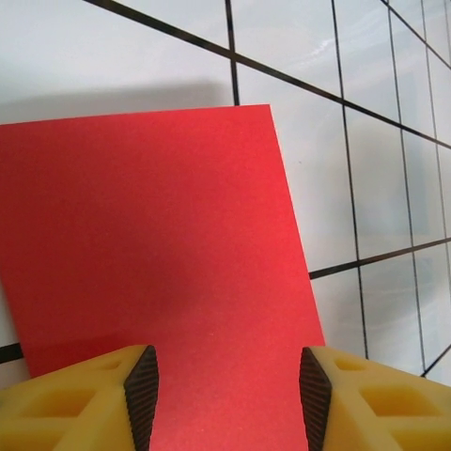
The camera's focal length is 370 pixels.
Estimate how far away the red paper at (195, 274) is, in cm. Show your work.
True size ≈ 9.7 cm
Edge pixels: (13, 317), (301, 250)
Size in pixels = √((301 − 13)² + (317 − 250)²) = 296 px
Depth = focal length × true size / size in pixels = 370 × 9.7 / 296 = 12.1 cm
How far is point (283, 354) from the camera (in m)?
0.136
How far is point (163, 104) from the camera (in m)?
0.129
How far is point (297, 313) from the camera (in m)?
0.141
